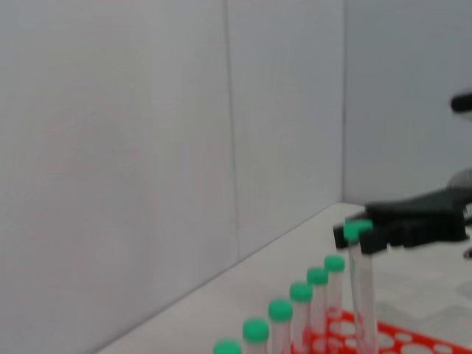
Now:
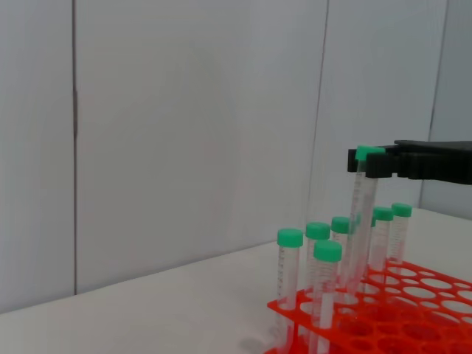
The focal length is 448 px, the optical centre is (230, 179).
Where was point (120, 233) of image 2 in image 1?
[30, 340]
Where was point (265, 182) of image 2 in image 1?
[189, 228]
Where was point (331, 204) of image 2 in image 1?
[260, 226]
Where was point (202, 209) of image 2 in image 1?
[123, 279]
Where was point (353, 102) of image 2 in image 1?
[268, 120]
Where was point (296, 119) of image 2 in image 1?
[212, 155]
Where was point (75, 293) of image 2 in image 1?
out of view
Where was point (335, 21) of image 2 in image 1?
[239, 43]
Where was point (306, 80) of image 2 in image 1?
[217, 112]
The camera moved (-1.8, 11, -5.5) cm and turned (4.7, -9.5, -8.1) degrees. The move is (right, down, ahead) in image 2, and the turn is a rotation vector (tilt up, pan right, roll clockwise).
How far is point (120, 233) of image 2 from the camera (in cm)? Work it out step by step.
In image 1: (30, 340)
Lens distortion: small
Corrected for the turn = (30, 340) rotated by (-4.7, 9.5, 8.1) degrees = (87, 347)
Shift in y = 347 - 233 = 114 px
Pixels from centre = 347 - 179 = 168 px
Depth = (focal length * move down - pixels from centre * move ahead) / shift = (448 * 11 - 168 * (-5.5)) / 114 = (4928 - (-924)) / 114 = 5852 / 114 = 51.3 cm
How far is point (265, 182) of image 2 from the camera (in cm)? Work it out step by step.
In image 1: (189, 228)
Lens distortion: small
Corrected for the turn = (189, 228) rotated by (-4.7, 9.5, 8.1) degrees = (254, 264)
Shift in y = 264 - 182 = 82 px
Pixels from centre = 264 - 179 = 85 px
Depth = (focal length * move down - pixels from centre * move ahead) / shift = (448 * 11 - 85 * (-5.5)) / 82 = (4928 - (-467.5)) / 82 = 5395.5 / 82 = 65.8 cm
